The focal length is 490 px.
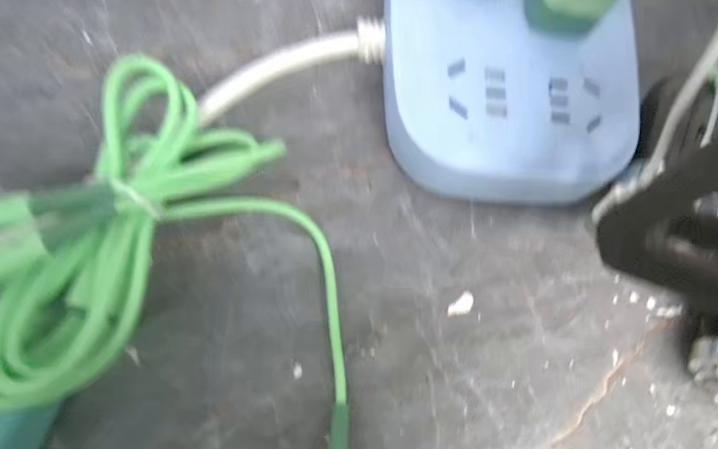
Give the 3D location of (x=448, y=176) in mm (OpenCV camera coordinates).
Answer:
(33, -16, 176)

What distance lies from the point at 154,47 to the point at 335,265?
9.4cm

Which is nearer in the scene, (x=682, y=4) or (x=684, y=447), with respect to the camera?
(x=684, y=447)

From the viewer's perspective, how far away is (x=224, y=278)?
18.3 cm

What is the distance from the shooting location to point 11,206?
0.15 metres

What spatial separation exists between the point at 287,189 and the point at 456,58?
7.5cm

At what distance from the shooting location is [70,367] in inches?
5.26

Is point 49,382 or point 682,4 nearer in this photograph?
point 49,382

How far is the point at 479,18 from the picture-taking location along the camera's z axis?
185mm

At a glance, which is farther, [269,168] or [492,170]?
[269,168]

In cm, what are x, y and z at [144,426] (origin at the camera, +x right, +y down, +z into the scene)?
(-6.6, 6.2, 16.9)

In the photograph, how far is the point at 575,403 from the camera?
17.7 cm

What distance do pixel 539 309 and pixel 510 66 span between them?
8.8 cm

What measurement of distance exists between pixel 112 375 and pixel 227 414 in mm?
36

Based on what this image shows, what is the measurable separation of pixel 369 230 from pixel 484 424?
0.08 meters

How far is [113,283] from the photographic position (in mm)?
148

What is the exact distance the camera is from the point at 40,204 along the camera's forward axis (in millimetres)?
152

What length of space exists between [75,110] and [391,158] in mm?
104

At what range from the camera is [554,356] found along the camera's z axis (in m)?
0.18

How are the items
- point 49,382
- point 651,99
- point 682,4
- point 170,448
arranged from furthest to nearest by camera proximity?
point 682,4 → point 651,99 → point 170,448 → point 49,382

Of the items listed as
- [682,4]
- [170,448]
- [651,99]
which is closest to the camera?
[170,448]

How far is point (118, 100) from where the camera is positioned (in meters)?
0.18

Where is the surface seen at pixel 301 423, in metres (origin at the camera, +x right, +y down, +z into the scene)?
(-0.019, 0.065, 0.171)
